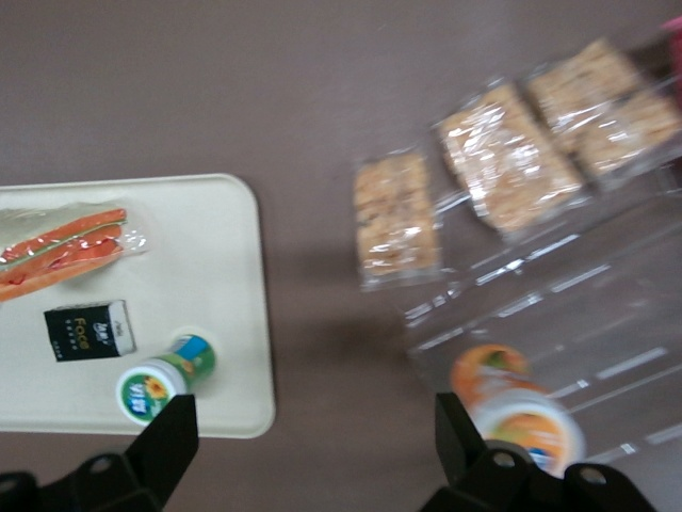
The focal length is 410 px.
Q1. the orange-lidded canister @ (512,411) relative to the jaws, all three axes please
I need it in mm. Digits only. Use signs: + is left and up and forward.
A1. [-97, -35, +56]

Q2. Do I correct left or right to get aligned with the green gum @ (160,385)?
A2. left

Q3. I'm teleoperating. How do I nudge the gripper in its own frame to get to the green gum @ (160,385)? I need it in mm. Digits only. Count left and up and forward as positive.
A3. [+144, -75, +172]

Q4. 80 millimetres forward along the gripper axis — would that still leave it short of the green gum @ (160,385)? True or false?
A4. True

